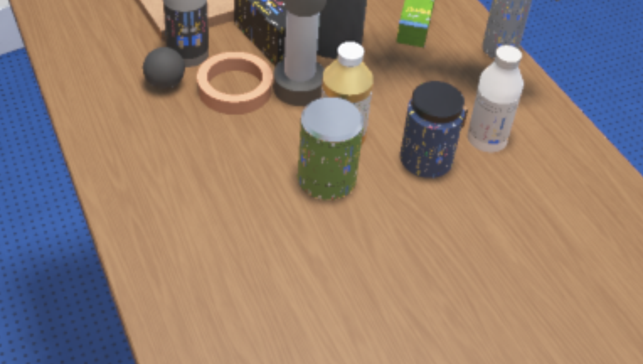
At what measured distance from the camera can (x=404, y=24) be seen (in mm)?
1308

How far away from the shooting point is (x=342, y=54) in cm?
109.0

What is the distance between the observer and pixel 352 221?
1105 millimetres

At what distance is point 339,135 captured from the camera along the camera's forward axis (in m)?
1.045

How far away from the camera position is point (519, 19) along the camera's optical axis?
1.264 m

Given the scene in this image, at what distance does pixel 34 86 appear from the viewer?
8.408 ft

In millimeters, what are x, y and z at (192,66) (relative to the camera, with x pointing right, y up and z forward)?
(-181, 162, 1274)

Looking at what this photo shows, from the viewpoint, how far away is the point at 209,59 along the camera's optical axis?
1250 mm

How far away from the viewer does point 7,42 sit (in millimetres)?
2621

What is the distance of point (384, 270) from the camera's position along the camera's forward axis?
3.476 feet

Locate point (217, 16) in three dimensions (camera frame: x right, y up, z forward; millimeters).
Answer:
(-152, 243, 1326)
